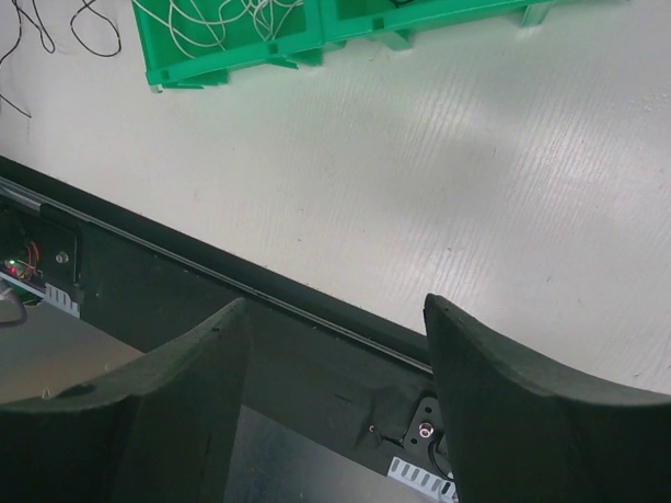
Query: How far does the camera sit from the spot at pixel 61,190, in mm?
Result: 484
Query: Is it the spot at pixel 438,484 or the spot at pixel 563,241 that's closer to the camera?
Result: spot at pixel 563,241
Query: How far back from the lens is the spot at pixel 206,426, in mm?
Result: 98
Query: Depth estimate for the spot at pixel 609,119, please. Use mm.
Result: 286
